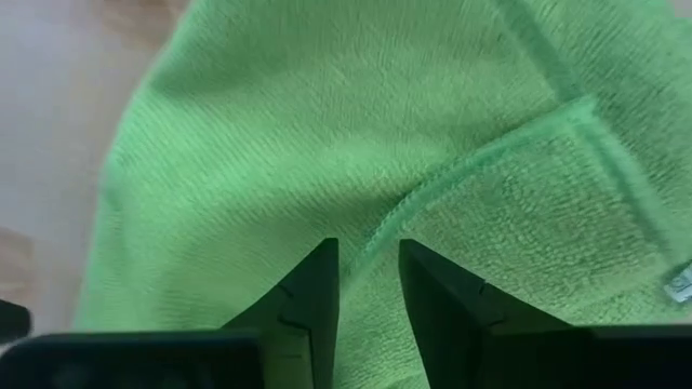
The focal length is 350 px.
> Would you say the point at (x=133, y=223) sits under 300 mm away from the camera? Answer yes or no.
yes
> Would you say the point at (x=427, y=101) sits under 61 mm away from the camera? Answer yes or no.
no
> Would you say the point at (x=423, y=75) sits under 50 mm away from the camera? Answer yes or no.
no
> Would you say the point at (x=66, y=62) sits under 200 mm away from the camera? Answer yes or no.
yes
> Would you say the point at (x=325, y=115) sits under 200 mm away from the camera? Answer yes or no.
yes
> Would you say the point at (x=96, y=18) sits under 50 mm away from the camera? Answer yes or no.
no
